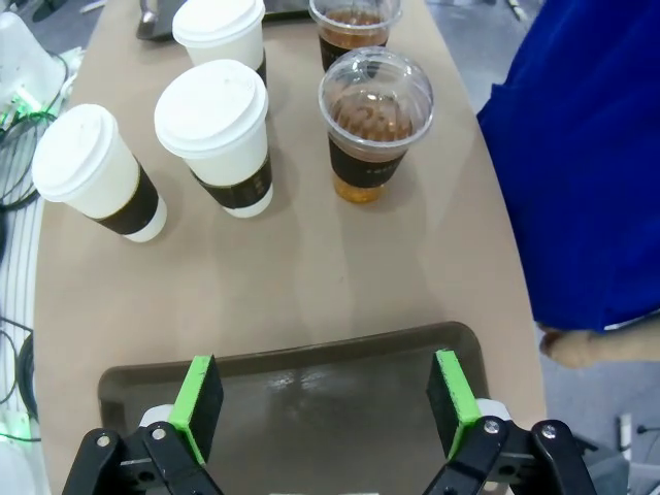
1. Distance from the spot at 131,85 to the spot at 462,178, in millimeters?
479 mm
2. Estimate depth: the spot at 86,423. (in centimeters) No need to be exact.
33 cm
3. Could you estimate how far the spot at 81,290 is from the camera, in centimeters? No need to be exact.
37 cm
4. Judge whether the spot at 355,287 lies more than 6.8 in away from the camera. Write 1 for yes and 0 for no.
1
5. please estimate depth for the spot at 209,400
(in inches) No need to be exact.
5 in
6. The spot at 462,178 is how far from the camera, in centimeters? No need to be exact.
42 cm
